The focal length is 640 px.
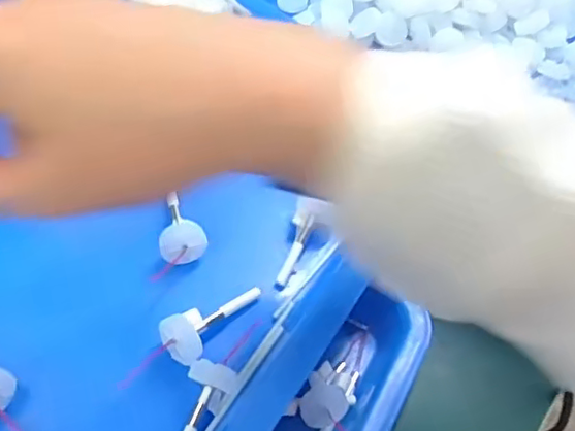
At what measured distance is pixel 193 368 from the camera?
0.833 ft

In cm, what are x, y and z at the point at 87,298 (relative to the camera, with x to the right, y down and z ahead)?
(-9.3, 3.9, 29.6)

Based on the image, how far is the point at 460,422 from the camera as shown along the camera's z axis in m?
0.31

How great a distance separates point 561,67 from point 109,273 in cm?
29.7

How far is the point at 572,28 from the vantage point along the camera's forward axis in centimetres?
41.7

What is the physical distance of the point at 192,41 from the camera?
167mm

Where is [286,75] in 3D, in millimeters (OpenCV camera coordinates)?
(0, -36, 161)

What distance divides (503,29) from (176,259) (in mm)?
265

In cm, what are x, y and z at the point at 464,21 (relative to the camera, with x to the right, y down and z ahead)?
(11.0, -12.2, 39.8)

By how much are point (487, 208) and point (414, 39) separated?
272 mm

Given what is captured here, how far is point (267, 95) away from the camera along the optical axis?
0.16 m

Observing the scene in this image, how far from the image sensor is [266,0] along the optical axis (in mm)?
415

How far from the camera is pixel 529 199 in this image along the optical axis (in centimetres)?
15.3

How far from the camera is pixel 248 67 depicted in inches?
6.42

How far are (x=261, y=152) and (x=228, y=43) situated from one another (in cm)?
3.1

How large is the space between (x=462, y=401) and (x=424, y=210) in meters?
0.19

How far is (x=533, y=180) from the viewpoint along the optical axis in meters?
0.15
